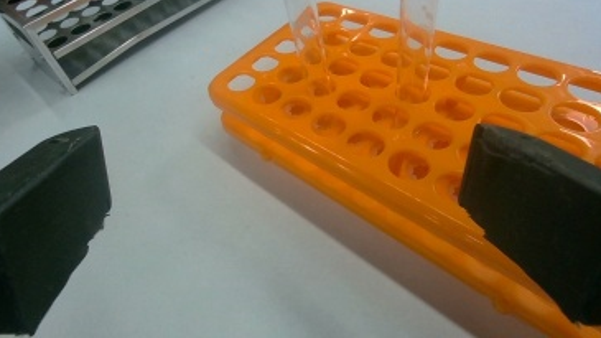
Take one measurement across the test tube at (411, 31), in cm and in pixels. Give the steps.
True span ~ 1.5 cm
Endpoints: (399, 30), (433, 34)
Span in pixels = sqrt((433 - 399)**2 + (34 - 30)**2) = 34 px
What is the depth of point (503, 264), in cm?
13.0
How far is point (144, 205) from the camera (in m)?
0.233
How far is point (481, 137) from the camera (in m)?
0.077
